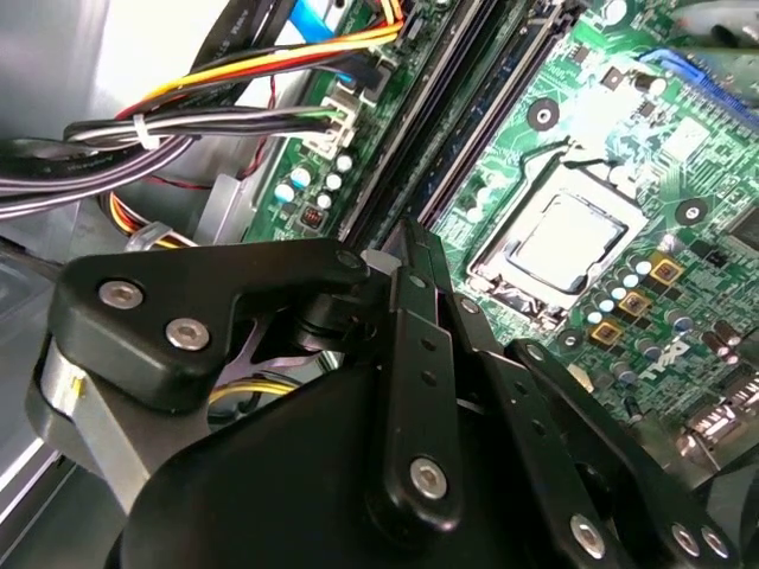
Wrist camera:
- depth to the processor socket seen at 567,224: 19 centimetres
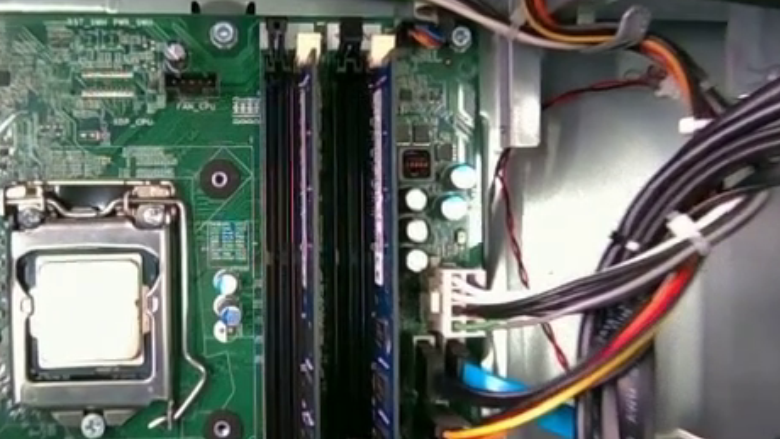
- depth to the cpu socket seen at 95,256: 19 centimetres
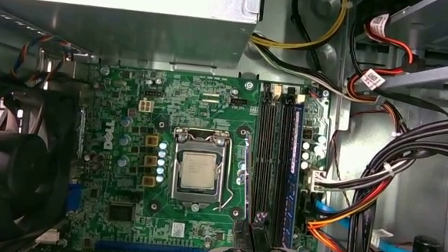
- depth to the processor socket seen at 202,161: 28 centimetres
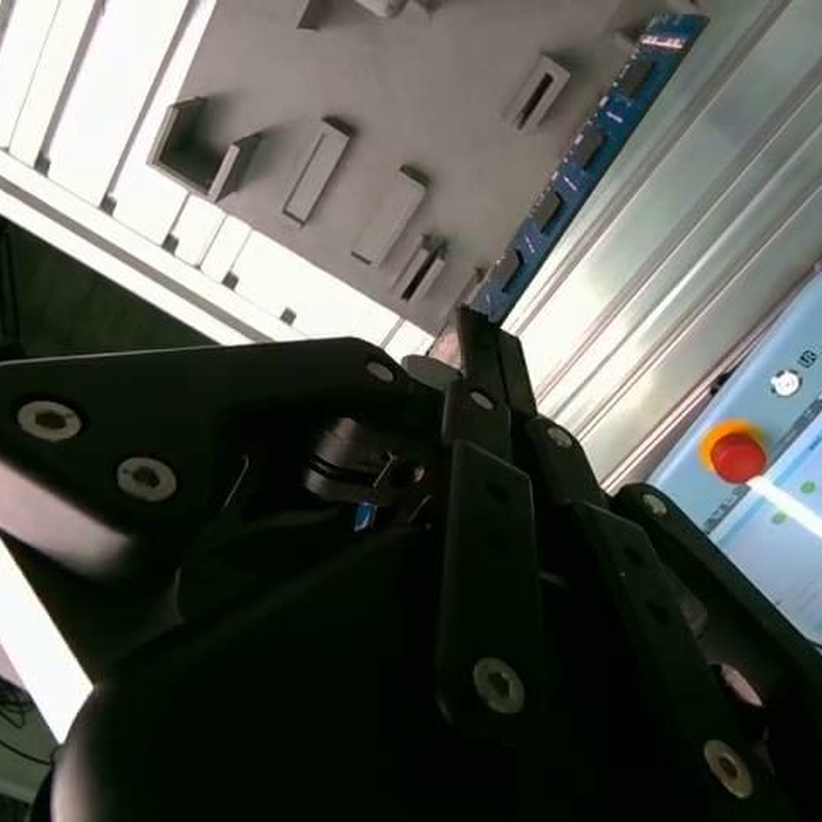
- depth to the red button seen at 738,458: 39 centimetres
